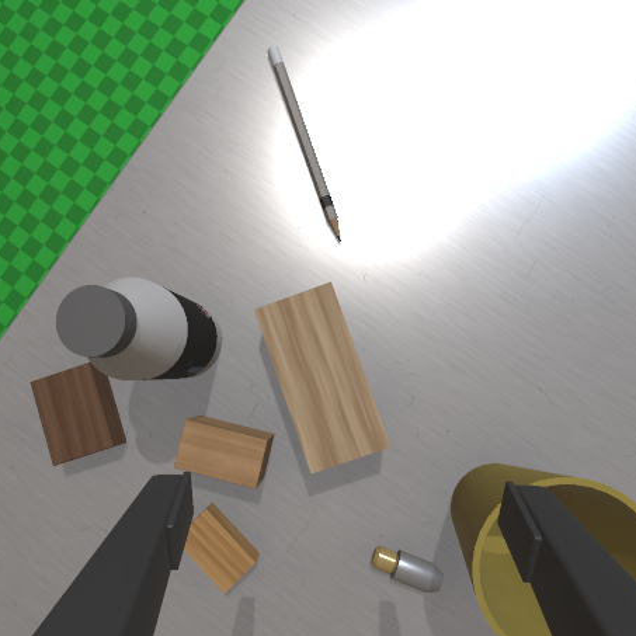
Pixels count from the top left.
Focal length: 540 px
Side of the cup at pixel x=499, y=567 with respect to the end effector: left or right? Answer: right
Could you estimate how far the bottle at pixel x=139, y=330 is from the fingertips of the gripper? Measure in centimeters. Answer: 14.6
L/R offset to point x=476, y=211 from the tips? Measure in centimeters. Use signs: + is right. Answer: +9.8
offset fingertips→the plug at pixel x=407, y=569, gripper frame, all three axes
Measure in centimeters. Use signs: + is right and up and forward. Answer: +5.3, -17.2, +14.0
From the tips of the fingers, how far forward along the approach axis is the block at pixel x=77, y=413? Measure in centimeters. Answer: 18.7
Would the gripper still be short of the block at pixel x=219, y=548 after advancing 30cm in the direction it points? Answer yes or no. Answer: No.
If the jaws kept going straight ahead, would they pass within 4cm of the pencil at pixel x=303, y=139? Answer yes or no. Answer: No.
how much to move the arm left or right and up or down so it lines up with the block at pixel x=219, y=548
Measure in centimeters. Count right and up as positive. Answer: -6.0, -17.0
